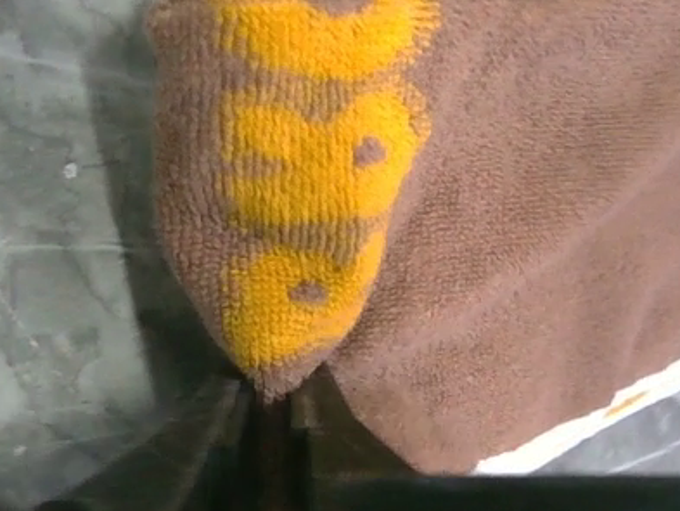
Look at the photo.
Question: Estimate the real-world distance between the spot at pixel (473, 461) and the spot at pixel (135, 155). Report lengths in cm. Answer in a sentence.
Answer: The 3D distance between the spot at pixel (473, 461) and the spot at pixel (135, 155) comes to 11 centimeters.

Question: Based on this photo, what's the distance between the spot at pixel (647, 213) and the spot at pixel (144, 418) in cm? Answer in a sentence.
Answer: The straight-line distance between the spot at pixel (647, 213) and the spot at pixel (144, 418) is 13 centimeters.

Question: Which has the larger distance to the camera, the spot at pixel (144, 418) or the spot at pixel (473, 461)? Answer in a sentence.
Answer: Depth comparison of the spot at pixel (144, 418) and the spot at pixel (473, 461): the farther is the spot at pixel (473, 461).

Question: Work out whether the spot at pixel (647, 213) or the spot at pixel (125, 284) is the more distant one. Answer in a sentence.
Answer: Of the pair the spot at pixel (647, 213) and the spot at pixel (125, 284), the one farther out is the spot at pixel (647, 213).

